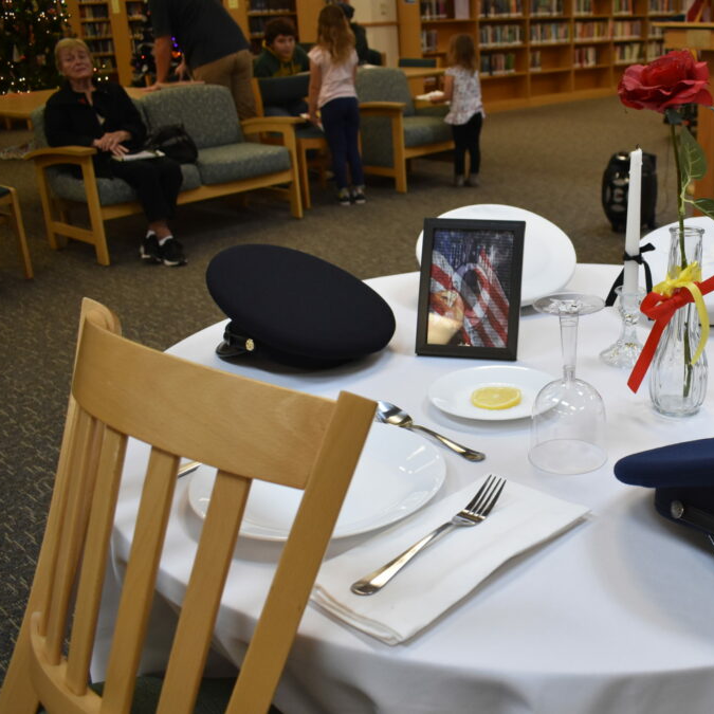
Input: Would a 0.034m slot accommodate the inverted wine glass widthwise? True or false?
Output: False.
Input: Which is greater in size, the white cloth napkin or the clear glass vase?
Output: The white cloth napkin.
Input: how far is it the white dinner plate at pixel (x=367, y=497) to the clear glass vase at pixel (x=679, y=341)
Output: 0.38m.
